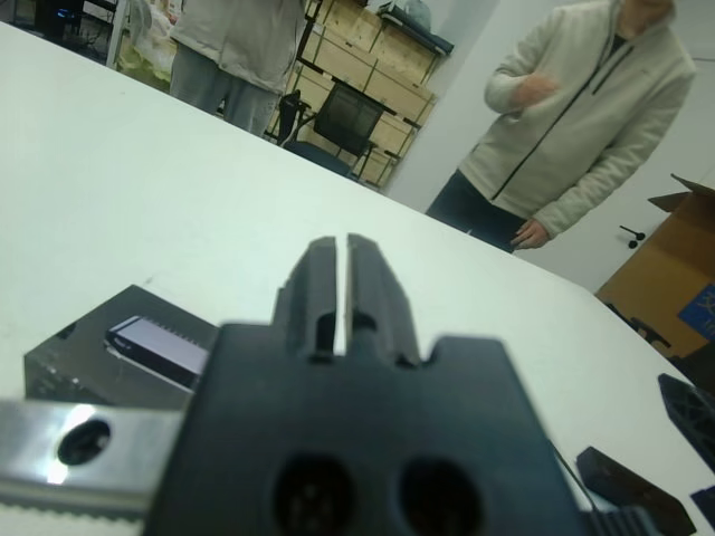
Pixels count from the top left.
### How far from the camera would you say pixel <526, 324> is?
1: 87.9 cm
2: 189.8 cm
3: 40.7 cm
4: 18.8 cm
3

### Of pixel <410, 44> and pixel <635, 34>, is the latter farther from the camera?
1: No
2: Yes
1

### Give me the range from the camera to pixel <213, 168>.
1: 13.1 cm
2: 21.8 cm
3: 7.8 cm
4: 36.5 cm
4

